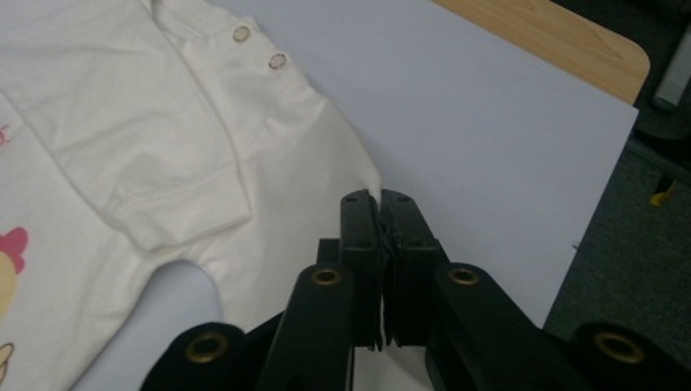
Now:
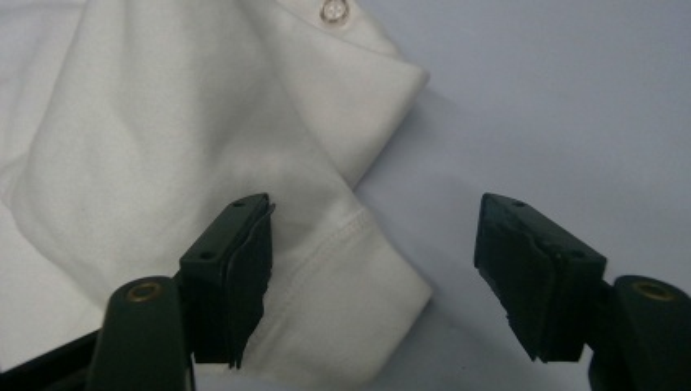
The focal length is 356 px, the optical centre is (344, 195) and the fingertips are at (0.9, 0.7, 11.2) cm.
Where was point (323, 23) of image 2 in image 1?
[270, 69]
